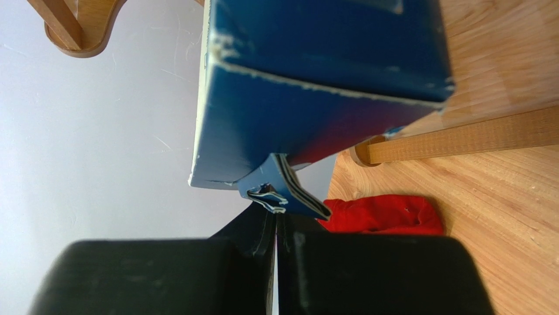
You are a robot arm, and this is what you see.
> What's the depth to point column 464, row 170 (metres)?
Close to 0.22 m.
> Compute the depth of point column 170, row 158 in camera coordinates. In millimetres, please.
Looks like 404 mm.
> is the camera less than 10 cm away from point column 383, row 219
No
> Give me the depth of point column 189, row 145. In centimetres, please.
Maybe 40 cm.
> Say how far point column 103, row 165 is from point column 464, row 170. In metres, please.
About 0.42 m apart.
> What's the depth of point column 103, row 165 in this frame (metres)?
Roughly 0.38 m from the viewpoint.
